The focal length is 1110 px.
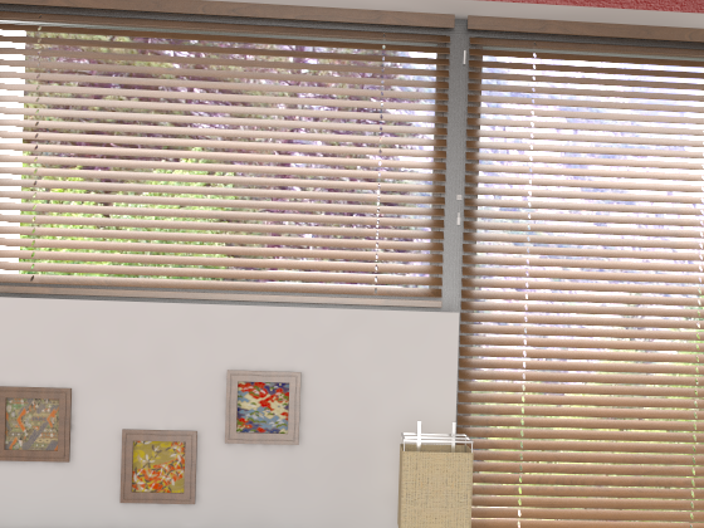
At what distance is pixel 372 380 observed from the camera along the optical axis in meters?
3.08

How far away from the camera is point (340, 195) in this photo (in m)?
3.40

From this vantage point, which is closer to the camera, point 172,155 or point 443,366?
point 443,366

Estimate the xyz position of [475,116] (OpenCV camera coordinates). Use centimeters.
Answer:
(38, -45, 345)

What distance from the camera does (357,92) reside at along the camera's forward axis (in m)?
3.41

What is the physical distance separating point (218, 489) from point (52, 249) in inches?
36.4

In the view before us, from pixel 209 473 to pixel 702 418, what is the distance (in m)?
1.50

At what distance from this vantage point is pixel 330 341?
309cm

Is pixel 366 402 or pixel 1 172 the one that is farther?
pixel 1 172

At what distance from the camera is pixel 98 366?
10.1ft

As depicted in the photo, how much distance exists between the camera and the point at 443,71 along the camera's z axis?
3423 millimetres

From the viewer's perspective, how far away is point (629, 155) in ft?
11.1

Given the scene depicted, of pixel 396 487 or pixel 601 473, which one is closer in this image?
pixel 396 487

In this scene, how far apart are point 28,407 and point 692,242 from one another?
2003 mm

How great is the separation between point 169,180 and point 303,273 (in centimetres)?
48

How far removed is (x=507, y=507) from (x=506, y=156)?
3.55 ft

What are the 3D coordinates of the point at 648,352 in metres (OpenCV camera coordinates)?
(0.93, 0.28, 3.42)

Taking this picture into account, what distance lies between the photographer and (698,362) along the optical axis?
334 centimetres

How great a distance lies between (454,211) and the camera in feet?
11.2

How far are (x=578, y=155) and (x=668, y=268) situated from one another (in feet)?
1.47

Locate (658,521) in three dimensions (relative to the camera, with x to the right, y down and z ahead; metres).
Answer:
(0.94, 0.79, 3.32)
